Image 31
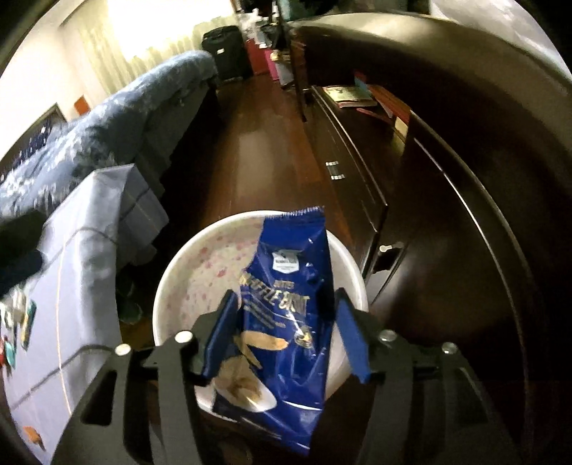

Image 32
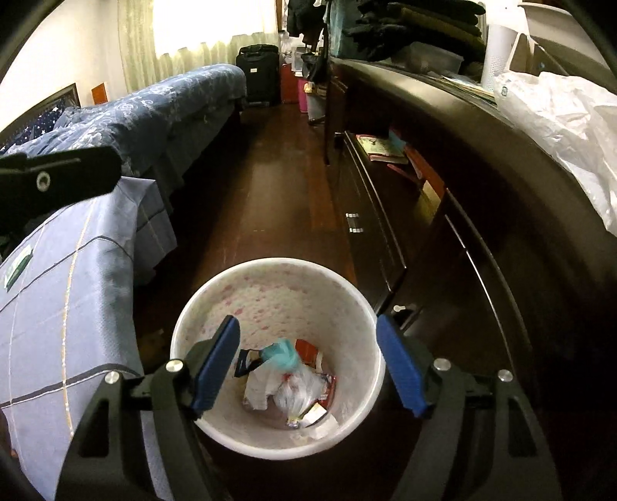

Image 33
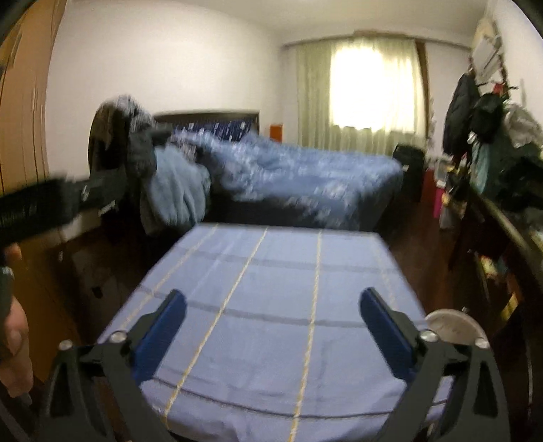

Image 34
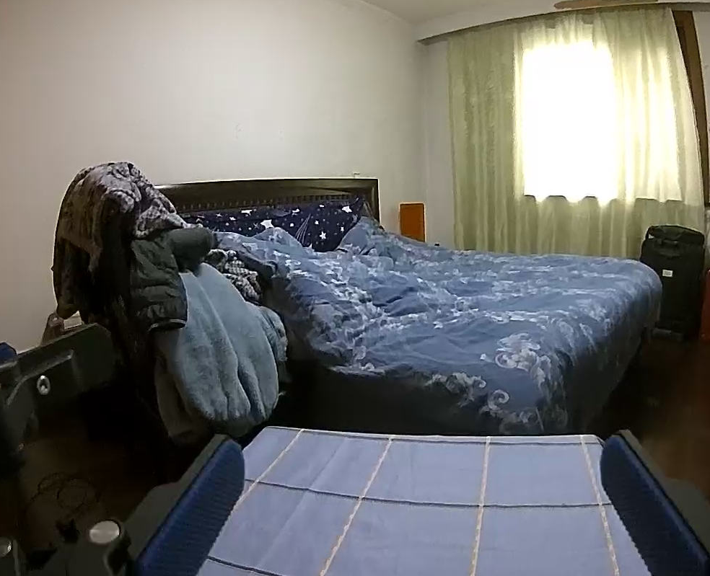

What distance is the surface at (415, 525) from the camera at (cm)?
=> 47.7 centimeters
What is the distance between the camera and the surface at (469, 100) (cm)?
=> 351.7 centimeters
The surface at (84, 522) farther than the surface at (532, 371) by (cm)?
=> 33.2 centimeters
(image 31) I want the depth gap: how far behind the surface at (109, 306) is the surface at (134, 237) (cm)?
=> 29.4 centimeters
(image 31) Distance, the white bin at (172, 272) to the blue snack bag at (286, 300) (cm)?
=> 18.4 centimeters
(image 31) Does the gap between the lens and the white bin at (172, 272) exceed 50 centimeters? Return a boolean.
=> false
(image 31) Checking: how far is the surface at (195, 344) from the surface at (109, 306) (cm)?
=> 16.7 centimeters
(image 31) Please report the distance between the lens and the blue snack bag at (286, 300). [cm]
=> 10.0 centimeters
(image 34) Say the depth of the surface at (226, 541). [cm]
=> 46.3 centimeters
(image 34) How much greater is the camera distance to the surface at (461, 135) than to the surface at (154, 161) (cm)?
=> 144.9 centimeters
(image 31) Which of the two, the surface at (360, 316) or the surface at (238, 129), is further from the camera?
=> the surface at (238, 129)
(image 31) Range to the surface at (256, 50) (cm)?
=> 174.5 centimeters
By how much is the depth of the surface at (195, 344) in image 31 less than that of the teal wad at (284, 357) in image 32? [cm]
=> 29.3 centimeters
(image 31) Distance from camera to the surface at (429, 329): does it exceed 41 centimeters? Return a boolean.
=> false
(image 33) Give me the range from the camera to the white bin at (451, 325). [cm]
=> 38.5 centimeters
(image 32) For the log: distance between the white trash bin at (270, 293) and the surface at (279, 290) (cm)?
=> 1.4 centimeters
